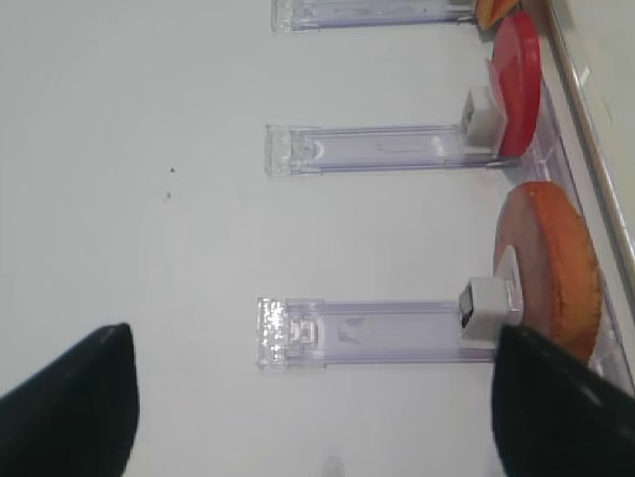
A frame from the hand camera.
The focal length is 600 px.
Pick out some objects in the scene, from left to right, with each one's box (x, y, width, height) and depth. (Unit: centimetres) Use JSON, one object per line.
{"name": "clear plastic rail", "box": [256, 299, 238, 70], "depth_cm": 33.2}
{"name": "clear plastic rail", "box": [265, 125, 255, 51], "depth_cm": 40.1}
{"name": "white plastic block", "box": [459, 247, 65, 101], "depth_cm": 28.8}
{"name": "white plastic block", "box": [460, 87, 43, 62], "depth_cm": 36.3}
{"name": "red round disc", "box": [493, 11, 48, 146], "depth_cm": 33.9}
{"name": "orange round disc", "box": [494, 182, 108, 180], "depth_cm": 24.1}

